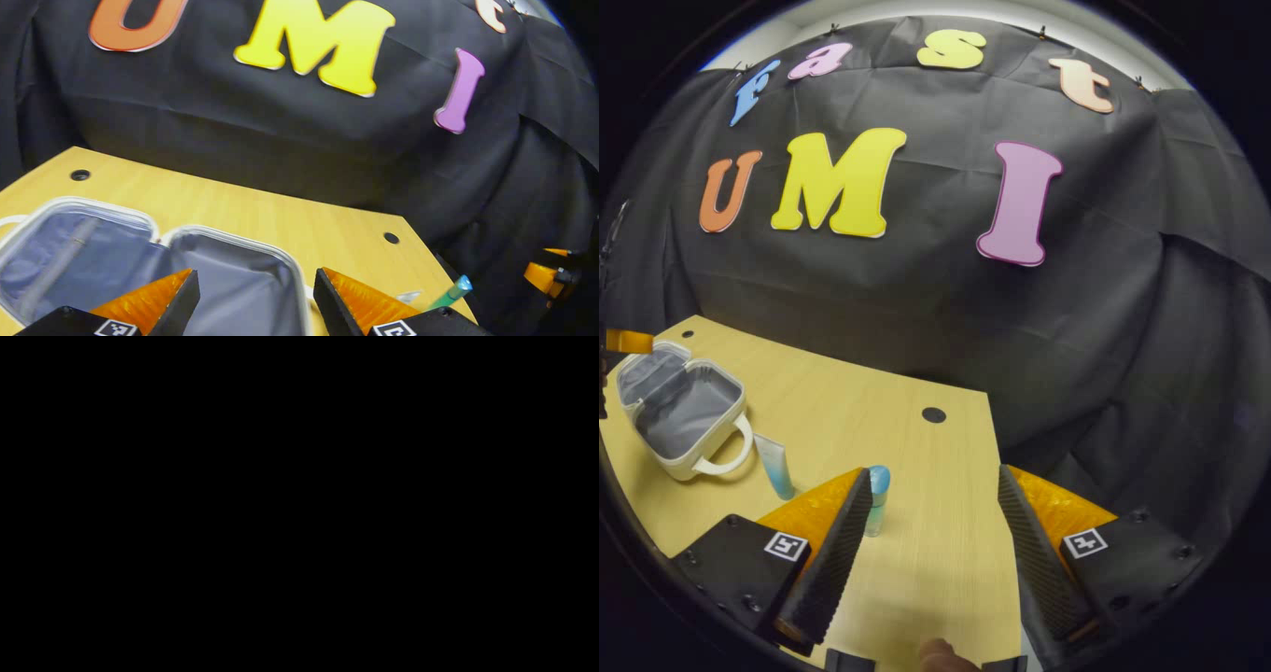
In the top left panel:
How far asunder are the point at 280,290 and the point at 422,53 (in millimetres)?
708

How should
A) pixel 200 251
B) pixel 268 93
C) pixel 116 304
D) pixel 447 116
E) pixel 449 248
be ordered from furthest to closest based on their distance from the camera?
pixel 449 248, pixel 447 116, pixel 268 93, pixel 200 251, pixel 116 304

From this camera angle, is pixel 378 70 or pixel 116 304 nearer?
pixel 116 304

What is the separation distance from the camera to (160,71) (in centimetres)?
42.9

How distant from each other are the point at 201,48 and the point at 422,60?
22.39 inches

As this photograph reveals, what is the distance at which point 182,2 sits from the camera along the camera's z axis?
14.56 inches

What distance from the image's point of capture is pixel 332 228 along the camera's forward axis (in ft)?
1.805

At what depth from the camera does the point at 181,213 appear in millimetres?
412

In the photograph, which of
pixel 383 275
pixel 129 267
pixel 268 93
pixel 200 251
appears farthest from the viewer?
pixel 268 93

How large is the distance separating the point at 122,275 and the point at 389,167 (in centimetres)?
66.9

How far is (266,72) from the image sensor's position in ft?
1.601

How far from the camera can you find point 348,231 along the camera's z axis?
0.562 m

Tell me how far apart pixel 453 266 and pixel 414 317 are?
3.316 ft

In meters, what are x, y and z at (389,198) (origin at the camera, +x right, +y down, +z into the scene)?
(0.284, 0.105, 0.701)

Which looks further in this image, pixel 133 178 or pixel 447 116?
pixel 447 116

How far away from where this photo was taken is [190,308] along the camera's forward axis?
10.0cm

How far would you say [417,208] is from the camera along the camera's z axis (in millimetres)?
743

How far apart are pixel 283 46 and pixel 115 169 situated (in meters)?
0.514

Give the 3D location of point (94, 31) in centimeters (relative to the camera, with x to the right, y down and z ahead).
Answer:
(-49.5, -41.4, 32.4)

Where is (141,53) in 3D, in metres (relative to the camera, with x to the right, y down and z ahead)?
(-0.353, -0.312, 0.397)

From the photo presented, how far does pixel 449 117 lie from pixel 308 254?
0.596 metres

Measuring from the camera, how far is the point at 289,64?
49.0 centimetres

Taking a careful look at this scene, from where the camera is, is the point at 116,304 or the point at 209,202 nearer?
the point at 116,304
